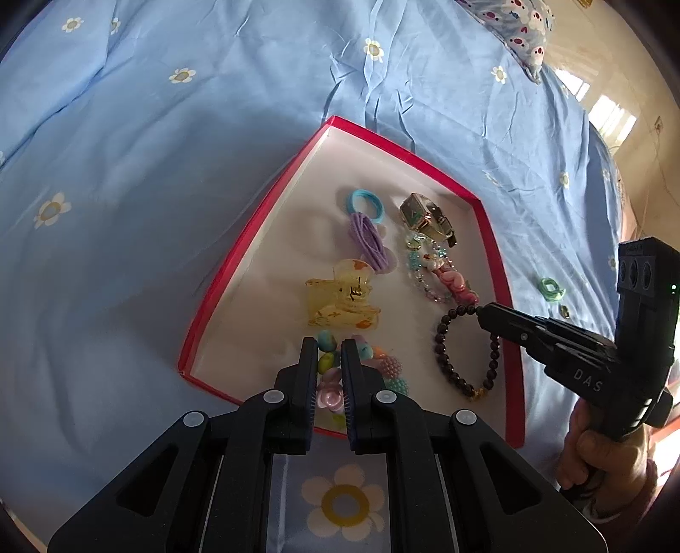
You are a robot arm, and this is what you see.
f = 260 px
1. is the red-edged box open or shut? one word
open
2. Camera distance of the red box @ (251, 225), in cm? Format: JSON
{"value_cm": 13.0}
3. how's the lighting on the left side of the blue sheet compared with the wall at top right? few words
dimmer, more shadowed
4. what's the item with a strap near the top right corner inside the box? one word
watch
5. From where this photo was taken, how far away is the gold watch @ (427, 215), in cm? Format: JSON
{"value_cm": 21.3}
6. how far away is the spot at pixel (156, 237) from the camera in this shot
Report lengths in cm. Format: JSON
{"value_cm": 15.0}
